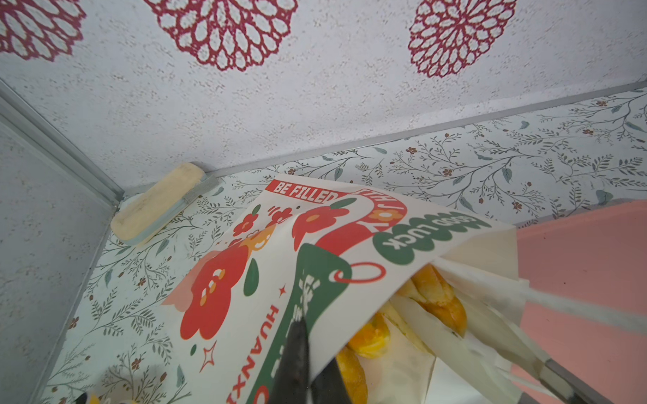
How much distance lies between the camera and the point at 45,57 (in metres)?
0.320

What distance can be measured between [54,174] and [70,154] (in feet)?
0.143

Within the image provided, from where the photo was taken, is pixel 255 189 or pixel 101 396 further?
pixel 255 189

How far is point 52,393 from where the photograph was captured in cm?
29.4

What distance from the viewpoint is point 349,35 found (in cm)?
38.2

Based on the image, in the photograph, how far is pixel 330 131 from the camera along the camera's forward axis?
1.675 feet

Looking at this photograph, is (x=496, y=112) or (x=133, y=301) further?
(x=496, y=112)

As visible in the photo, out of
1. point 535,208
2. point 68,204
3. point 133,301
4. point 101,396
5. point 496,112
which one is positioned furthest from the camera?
point 496,112

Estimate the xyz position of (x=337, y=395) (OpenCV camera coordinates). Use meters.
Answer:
(0.003, 0.045, 0.060)

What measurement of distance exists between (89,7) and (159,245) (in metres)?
0.339

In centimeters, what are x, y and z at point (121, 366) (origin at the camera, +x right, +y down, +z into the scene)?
(-27.4, 20.9, 30.7)

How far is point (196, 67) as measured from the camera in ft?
1.219

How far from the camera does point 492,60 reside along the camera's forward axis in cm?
46.0

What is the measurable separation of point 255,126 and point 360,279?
1.469 ft

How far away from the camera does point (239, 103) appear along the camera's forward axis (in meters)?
0.428

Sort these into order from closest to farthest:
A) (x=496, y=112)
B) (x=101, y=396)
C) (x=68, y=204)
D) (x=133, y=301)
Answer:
1. (x=101, y=396)
2. (x=133, y=301)
3. (x=68, y=204)
4. (x=496, y=112)

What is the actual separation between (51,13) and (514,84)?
30.71 inches

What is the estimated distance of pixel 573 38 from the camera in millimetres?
459

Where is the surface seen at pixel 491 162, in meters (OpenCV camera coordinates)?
(0.291, -0.065, 0.439)

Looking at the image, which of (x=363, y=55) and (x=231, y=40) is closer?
(x=231, y=40)

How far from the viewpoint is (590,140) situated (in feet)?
1.454

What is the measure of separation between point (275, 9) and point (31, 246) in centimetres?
53.3

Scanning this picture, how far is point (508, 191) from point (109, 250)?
0.695 metres
